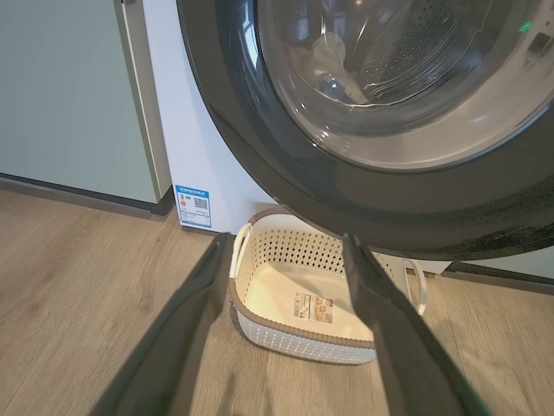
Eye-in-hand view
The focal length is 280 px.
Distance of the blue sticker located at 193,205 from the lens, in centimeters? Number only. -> 58.0
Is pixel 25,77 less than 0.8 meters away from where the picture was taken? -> Yes
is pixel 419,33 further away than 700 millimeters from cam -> No
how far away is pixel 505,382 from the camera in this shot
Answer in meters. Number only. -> 0.482
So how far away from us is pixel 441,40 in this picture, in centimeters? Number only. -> 31.8
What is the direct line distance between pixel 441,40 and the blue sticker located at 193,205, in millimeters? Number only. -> 491
